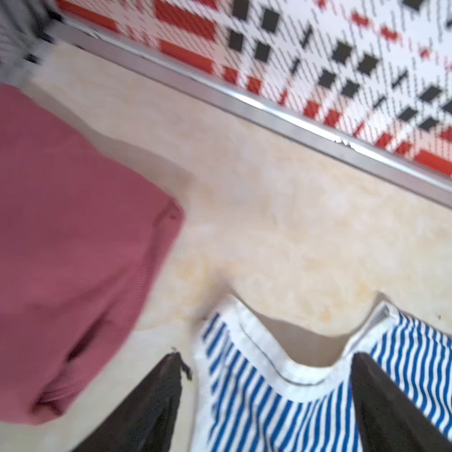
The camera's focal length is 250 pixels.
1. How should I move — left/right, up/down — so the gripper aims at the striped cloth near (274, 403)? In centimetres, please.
1 cm right; 13 cm down.
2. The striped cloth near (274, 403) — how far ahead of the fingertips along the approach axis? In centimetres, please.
7 cm.
